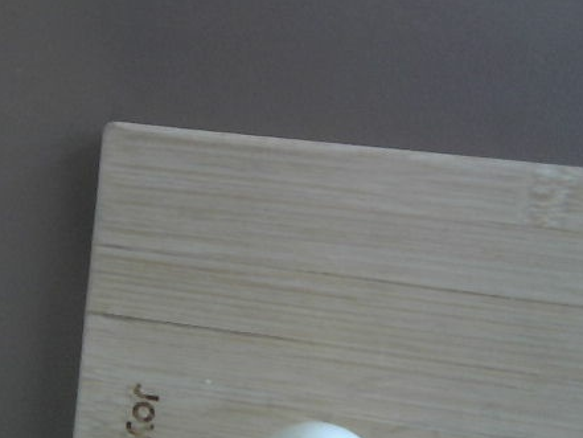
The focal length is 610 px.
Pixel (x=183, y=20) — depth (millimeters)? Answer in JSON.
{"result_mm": 215}

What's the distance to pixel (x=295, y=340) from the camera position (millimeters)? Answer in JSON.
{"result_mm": 199}

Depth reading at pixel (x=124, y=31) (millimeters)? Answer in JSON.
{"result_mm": 217}

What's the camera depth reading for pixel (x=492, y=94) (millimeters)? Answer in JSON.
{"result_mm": 207}

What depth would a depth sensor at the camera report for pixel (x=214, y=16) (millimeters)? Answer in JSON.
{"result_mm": 214}

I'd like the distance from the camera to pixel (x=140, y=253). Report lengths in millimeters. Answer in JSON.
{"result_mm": 203}

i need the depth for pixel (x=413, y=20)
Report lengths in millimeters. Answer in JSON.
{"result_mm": 208}

